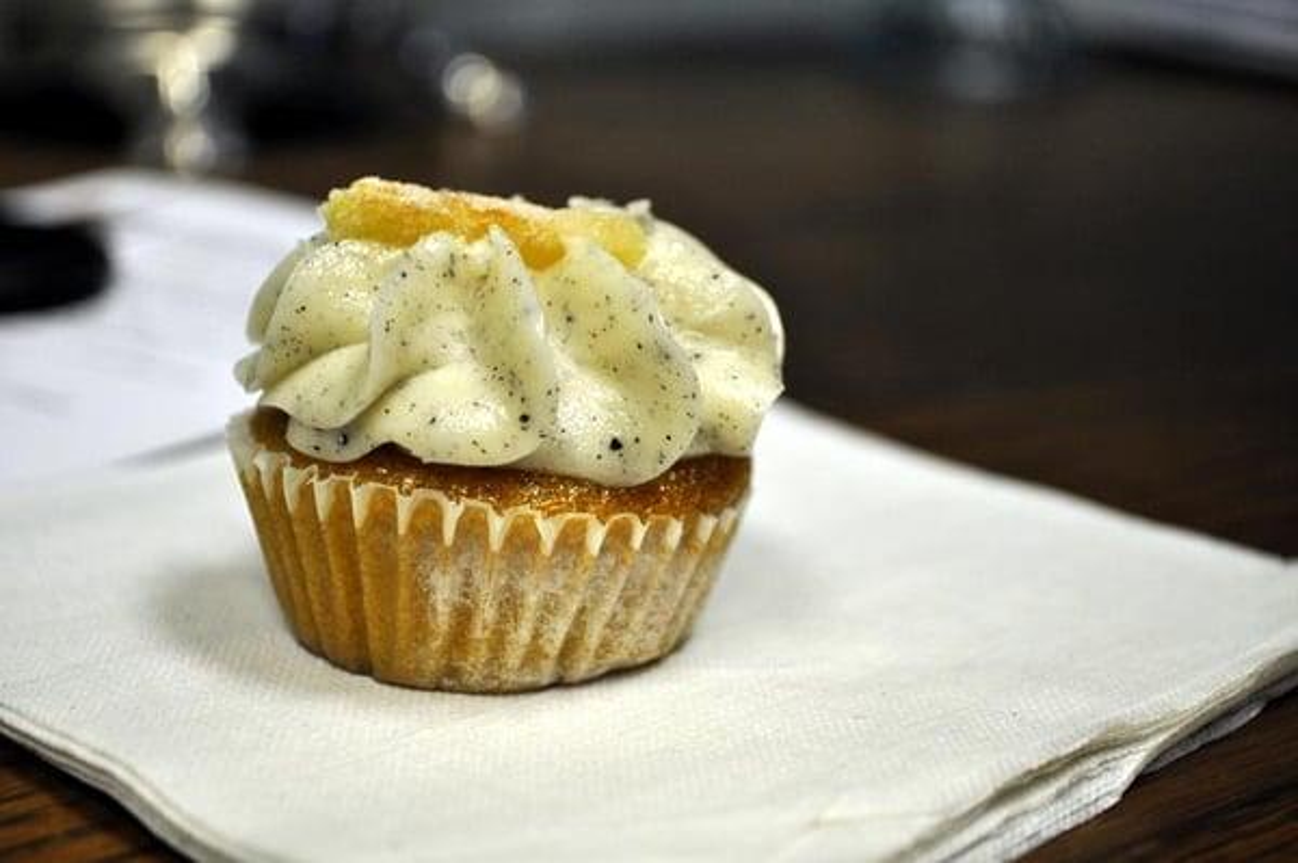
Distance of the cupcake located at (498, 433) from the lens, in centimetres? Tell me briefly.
The camera is 38.3 cm from the cupcake located at (498, 433).
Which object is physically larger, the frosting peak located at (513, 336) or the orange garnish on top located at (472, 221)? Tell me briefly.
It's the frosting peak.
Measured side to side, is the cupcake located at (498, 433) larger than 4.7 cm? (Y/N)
Y.
